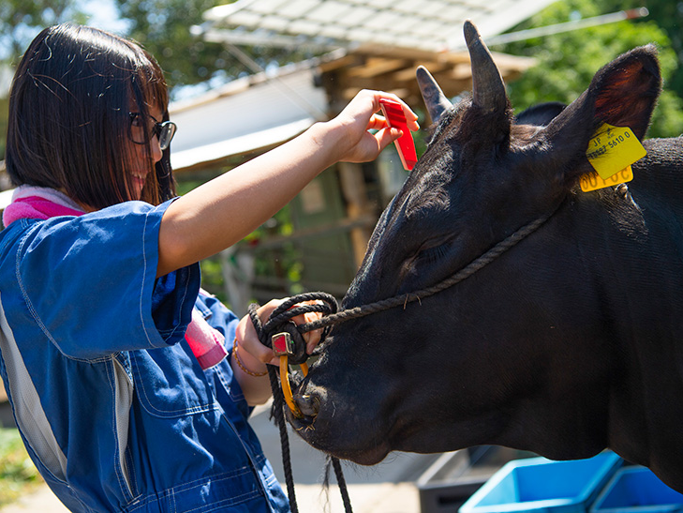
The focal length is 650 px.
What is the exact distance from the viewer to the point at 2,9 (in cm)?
1684

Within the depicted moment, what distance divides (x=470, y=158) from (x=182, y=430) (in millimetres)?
966

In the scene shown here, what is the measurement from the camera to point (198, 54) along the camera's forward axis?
62.6 feet

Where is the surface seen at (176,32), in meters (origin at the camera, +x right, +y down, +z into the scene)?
(-4.77, -6.47, 18.61)

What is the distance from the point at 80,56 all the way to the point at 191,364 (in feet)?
2.71

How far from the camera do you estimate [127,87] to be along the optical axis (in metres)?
1.62

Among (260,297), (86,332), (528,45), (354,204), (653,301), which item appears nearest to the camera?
(86,332)

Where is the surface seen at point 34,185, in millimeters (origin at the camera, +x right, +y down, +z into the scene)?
(-775, -180, 1615)

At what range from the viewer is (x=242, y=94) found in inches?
311

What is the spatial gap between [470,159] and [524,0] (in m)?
7.42

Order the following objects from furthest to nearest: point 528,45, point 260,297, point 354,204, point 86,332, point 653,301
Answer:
point 528,45 > point 260,297 > point 354,204 > point 653,301 > point 86,332

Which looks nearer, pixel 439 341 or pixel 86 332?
pixel 86 332

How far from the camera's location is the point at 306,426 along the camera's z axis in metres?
1.60

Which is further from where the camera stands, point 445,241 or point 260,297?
point 260,297

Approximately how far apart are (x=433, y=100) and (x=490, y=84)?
492mm

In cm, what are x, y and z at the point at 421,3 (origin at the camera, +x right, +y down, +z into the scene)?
(87, -278, 714)

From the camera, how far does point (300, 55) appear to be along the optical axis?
18805 millimetres

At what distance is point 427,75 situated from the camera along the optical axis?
206 centimetres

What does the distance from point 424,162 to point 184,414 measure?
876mm

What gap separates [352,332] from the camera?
5.34 ft

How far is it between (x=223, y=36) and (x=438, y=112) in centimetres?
508

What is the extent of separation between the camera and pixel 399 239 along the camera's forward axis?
160 centimetres

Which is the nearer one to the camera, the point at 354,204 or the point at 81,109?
the point at 81,109
